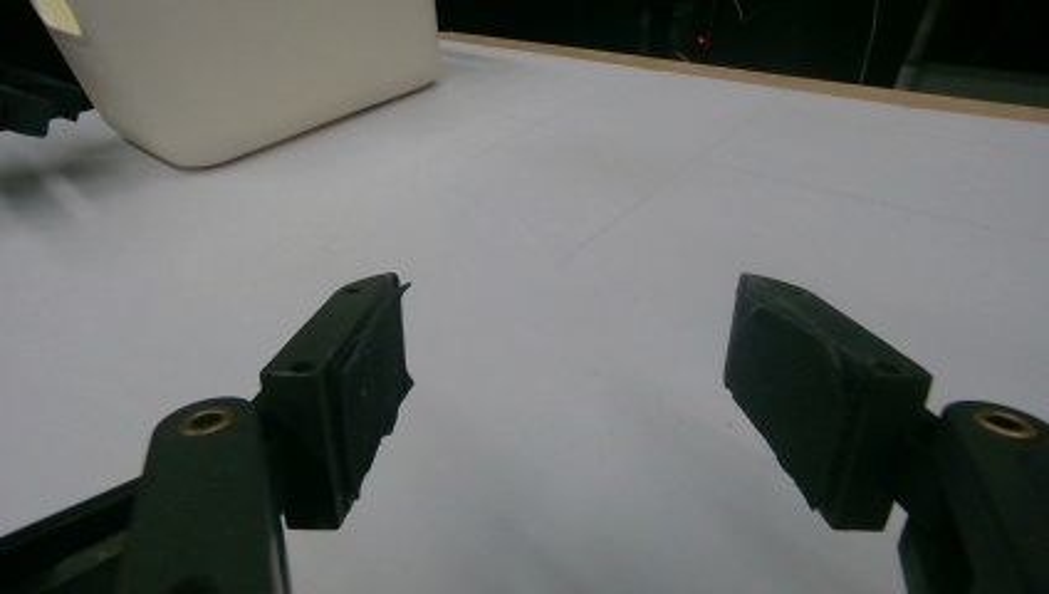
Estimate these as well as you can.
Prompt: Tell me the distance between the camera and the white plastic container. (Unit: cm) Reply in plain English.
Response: Somewhere near 32.1 cm.

